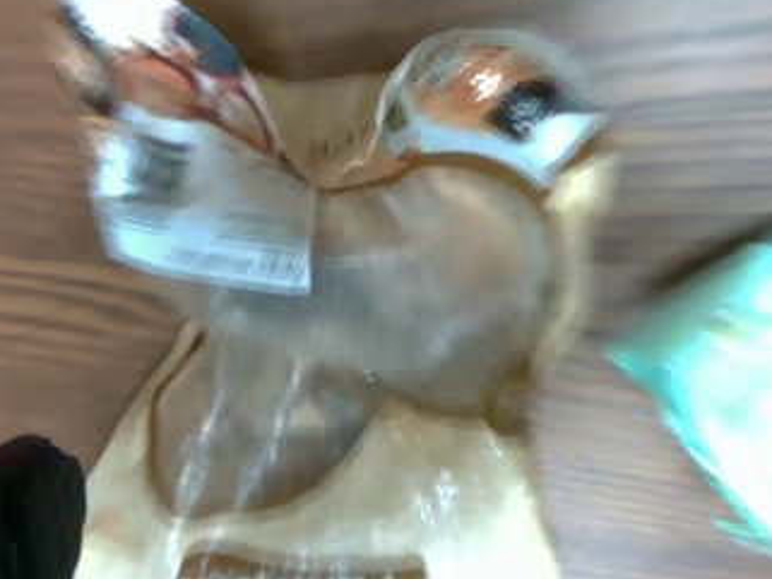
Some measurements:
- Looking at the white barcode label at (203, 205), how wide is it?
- 34 millimetres.
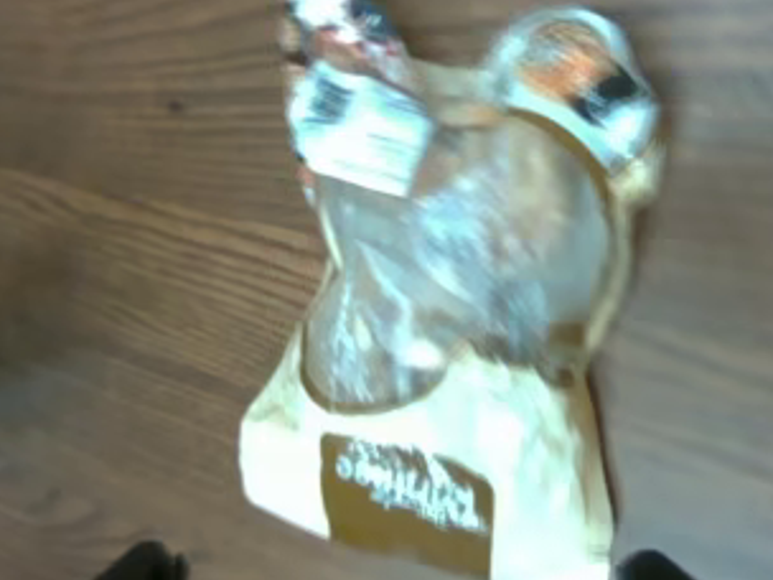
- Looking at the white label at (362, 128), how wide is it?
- 35 millimetres.
